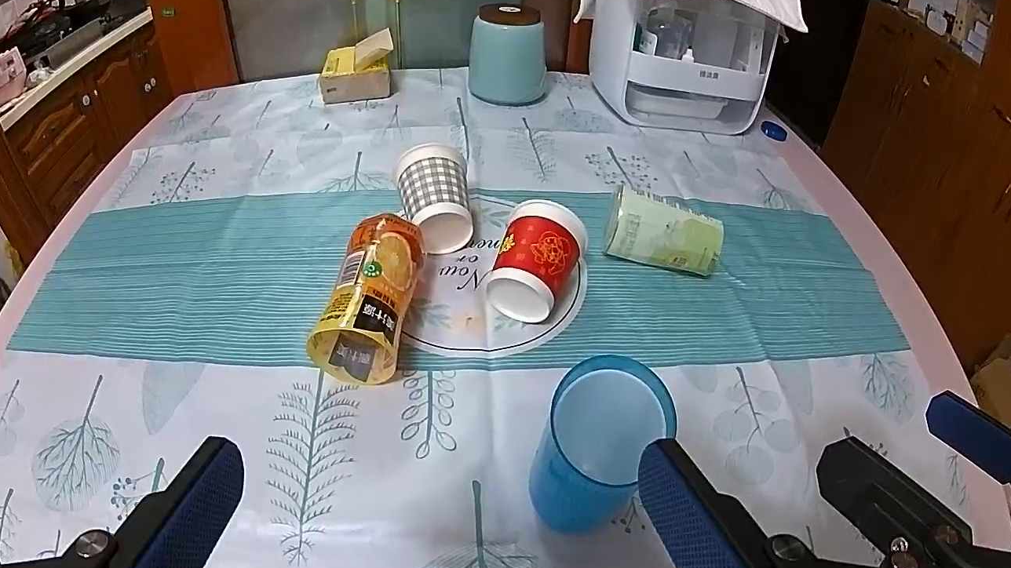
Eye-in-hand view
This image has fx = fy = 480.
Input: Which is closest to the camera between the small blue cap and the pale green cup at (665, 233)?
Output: The pale green cup.
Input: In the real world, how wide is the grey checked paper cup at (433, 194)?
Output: 5.9 cm.
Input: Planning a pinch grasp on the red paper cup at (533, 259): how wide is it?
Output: 6.1 cm.
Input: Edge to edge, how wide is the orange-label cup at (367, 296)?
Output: 5.4 cm.
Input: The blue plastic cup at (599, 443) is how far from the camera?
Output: 20.7 cm.
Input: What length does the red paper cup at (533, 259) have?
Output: 9.9 cm.
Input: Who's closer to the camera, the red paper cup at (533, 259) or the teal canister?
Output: The red paper cup.
